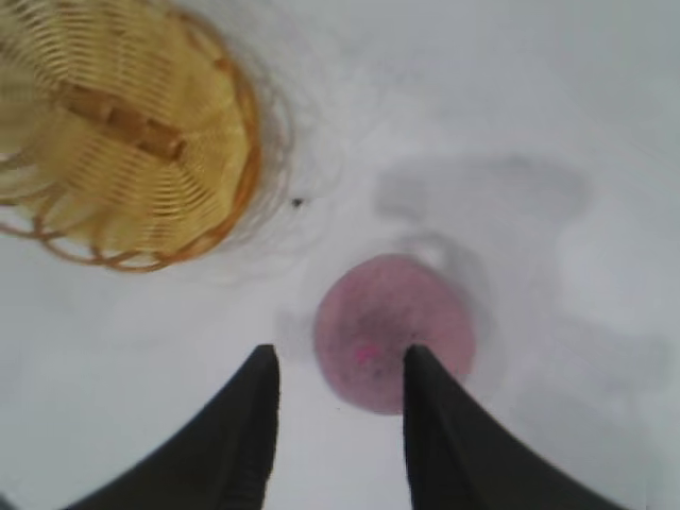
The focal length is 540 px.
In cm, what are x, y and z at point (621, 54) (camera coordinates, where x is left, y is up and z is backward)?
(-10.9, 7.4, -21.6)

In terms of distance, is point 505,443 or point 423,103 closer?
point 505,443

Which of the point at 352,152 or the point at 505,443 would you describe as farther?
the point at 352,152

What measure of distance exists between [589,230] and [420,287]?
0.234 feet

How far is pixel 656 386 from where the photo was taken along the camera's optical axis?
0.708 ft

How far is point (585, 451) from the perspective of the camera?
22.3 centimetres

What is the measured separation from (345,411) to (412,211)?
95 mm

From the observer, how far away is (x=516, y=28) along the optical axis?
0.736 ft

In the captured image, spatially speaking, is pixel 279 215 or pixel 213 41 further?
pixel 279 215

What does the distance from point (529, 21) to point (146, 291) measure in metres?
0.210

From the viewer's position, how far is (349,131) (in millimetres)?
241

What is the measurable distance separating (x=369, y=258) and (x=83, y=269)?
0.144m

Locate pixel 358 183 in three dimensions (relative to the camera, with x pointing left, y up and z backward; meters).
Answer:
(-0.007, 0.027, -0.240)

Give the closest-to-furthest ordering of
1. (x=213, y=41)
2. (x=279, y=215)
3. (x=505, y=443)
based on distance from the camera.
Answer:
(x=505, y=443) < (x=213, y=41) < (x=279, y=215)

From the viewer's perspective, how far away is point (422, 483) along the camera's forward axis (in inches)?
4.25

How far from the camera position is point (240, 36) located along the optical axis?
0.820 feet

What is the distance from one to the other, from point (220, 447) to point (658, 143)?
20.5 centimetres

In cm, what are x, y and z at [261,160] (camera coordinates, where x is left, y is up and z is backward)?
(3.7, 3.8, -25.0)

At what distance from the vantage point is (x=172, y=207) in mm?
251

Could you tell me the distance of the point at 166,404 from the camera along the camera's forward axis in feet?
0.878

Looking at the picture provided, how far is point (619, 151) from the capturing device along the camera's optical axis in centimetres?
21.7

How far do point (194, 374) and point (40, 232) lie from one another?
9.4 cm

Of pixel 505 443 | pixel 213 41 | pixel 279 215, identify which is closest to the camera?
pixel 505 443
